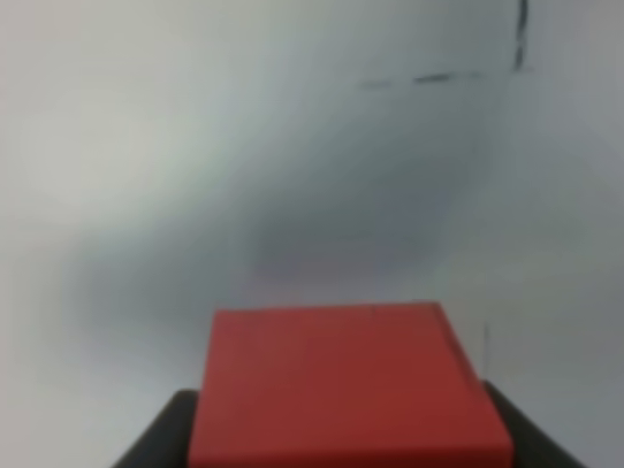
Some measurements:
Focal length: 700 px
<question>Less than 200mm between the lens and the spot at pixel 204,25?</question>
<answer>Yes</answer>
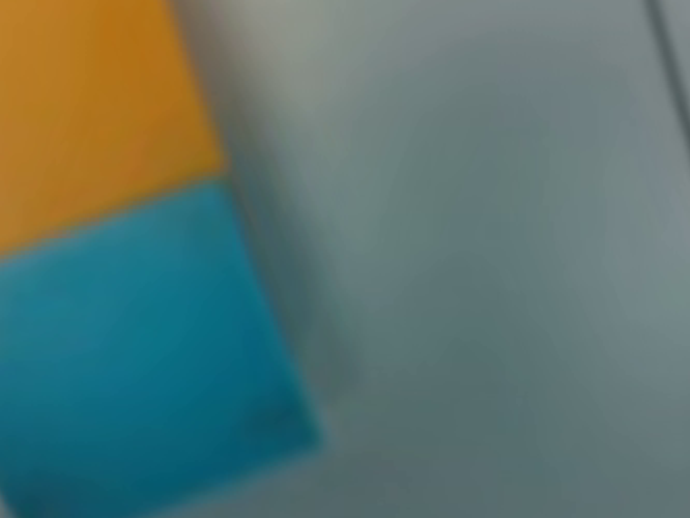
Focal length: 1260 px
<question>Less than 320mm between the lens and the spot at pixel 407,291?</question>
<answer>Yes</answer>
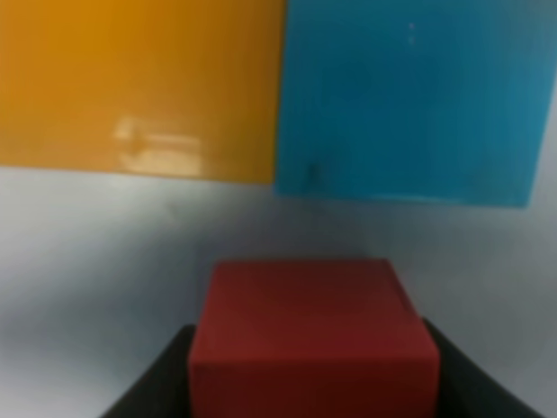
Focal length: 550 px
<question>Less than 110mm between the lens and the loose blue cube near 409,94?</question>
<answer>Yes</answer>
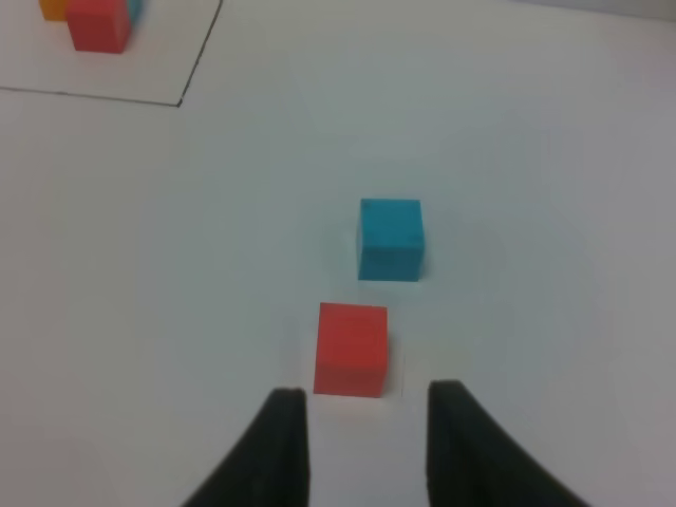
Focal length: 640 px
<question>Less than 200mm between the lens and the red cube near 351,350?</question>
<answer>No</answer>
